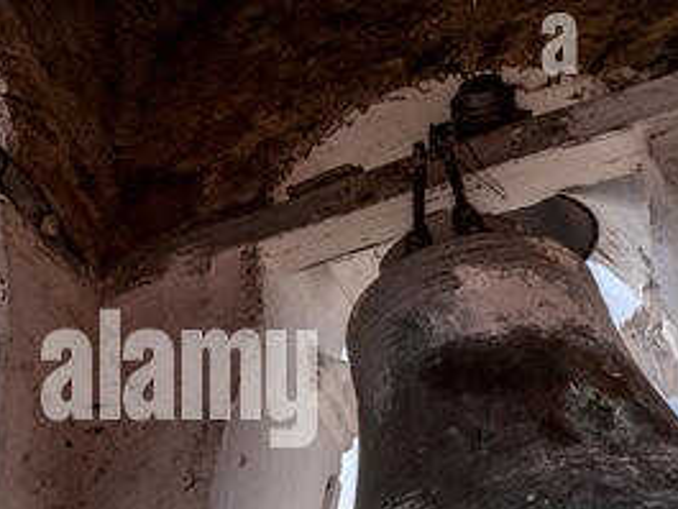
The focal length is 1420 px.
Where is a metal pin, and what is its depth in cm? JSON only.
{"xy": [418, 200], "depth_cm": 243.1}
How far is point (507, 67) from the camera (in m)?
2.720
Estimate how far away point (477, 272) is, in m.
2.107
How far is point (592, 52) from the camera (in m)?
2.625
